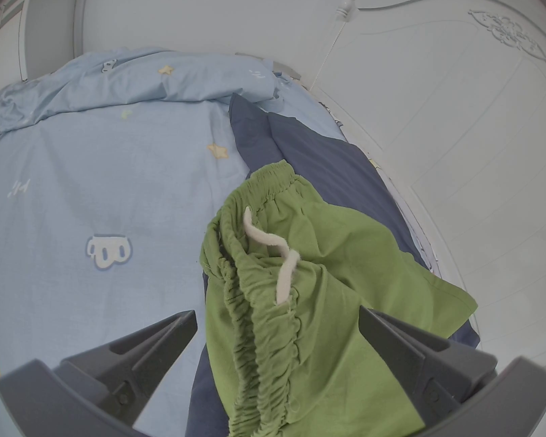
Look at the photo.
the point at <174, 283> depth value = 14 centimetres
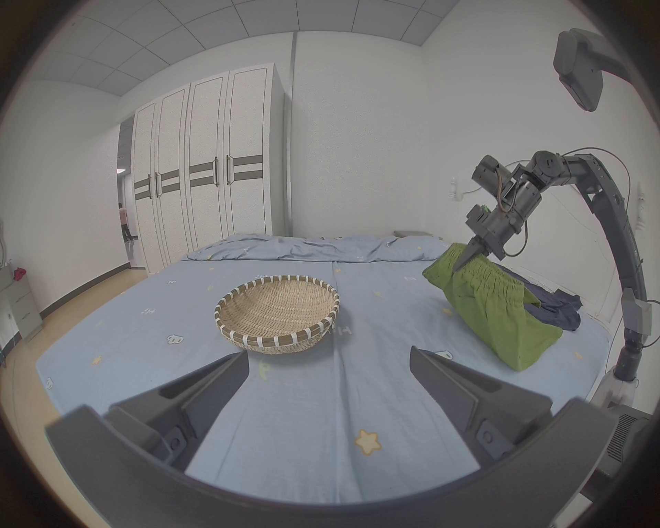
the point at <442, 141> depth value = 135 centimetres
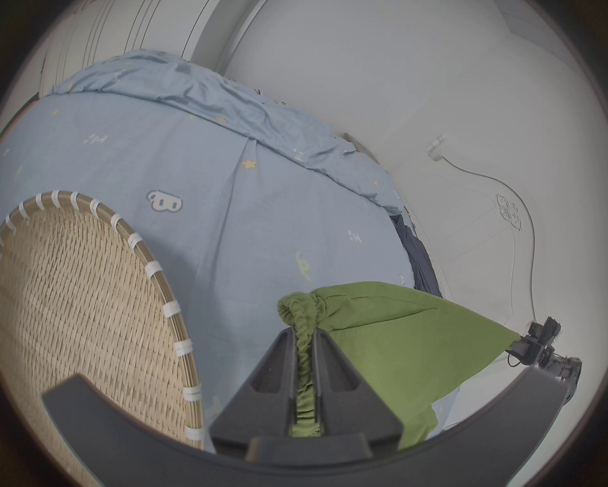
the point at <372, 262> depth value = 41 centimetres
